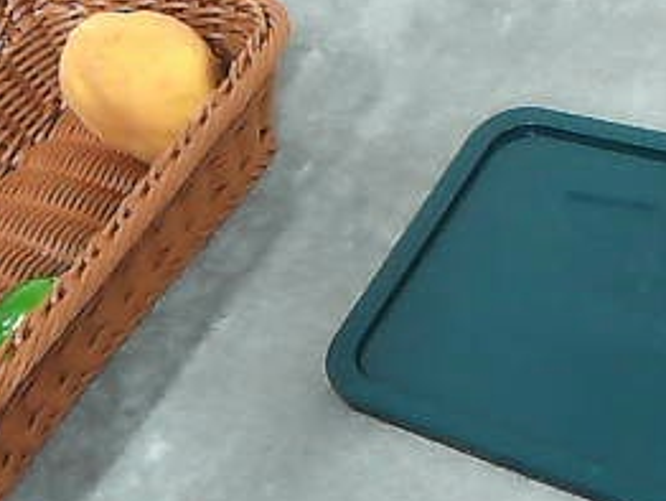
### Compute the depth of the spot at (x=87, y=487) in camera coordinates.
47.3 centimetres

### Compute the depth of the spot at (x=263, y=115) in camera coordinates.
53.9 centimetres

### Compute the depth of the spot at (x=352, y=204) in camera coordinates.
52.4 centimetres

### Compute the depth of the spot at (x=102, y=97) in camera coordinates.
53.3 centimetres

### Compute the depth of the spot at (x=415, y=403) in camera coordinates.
43.2 centimetres

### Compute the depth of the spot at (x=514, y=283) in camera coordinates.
45.5 centimetres

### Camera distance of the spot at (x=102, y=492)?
46.9 centimetres

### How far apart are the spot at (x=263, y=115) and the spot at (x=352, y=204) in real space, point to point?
5.9 centimetres

